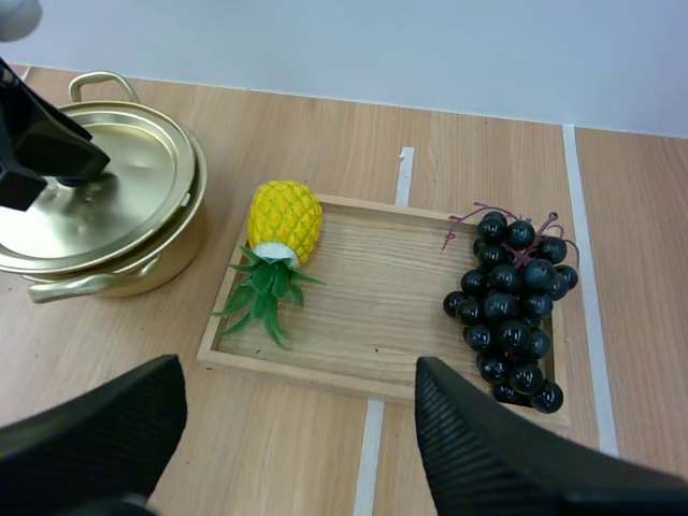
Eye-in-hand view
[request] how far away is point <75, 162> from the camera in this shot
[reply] roughly 28.7 cm
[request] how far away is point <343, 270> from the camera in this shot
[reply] roughly 35.1 cm
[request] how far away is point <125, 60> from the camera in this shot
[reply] roughly 46.3 cm
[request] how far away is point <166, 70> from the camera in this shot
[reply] roughly 46.6 cm
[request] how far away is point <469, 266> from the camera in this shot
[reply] roughly 35.1 cm
